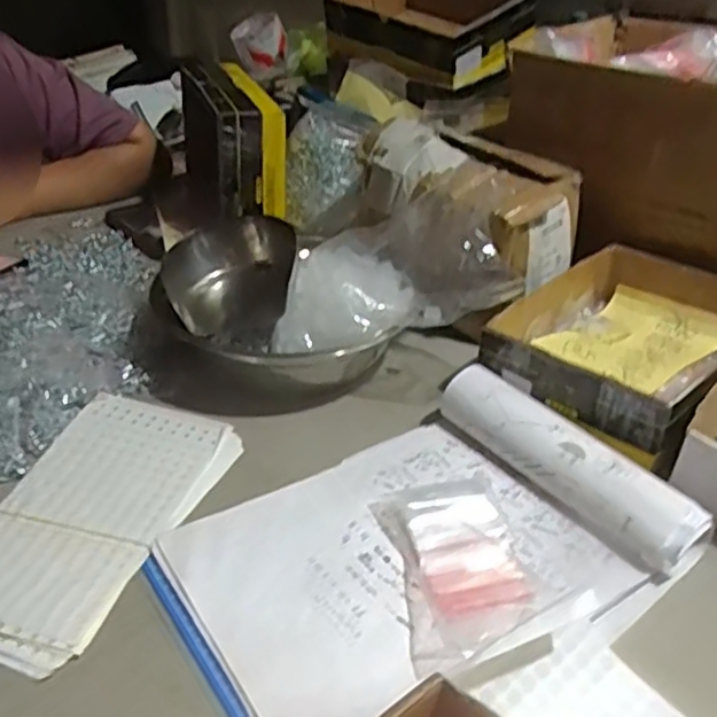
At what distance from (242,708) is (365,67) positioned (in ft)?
2.903

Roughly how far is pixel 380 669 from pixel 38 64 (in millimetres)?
934

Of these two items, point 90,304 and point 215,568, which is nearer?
point 215,568

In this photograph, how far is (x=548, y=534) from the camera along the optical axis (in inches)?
20.51

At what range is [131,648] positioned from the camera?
1.441 ft

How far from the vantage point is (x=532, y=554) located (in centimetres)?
50.5

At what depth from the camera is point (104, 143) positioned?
104.9 cm

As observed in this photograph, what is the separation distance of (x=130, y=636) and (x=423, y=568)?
191mm

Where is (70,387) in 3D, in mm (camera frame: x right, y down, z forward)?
(-251, 26, 642)

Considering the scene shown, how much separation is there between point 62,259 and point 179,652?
0.553m

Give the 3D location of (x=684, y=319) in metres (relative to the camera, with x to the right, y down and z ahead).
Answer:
(0.337, -0.039, 0.769)

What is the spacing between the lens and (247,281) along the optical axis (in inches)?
29.82

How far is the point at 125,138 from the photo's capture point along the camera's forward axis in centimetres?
105.9

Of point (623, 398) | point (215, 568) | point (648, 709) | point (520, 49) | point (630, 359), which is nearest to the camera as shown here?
point (648, 709)

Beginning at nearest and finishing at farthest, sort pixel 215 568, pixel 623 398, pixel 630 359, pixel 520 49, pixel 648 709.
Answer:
pixel 648 709 → pixel 215 568 → pixel 623 398 → pixel 630 359 → pixel 520 49

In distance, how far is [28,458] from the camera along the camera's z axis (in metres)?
0.590

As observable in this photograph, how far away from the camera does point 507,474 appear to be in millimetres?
574

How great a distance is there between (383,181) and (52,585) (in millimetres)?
505

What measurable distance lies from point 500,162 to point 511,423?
0.295 m

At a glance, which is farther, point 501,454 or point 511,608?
point 501,454

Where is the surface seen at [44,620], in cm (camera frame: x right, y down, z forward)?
(-19.7, 16.5, 45.1)

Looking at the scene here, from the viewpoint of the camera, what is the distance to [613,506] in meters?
0.509
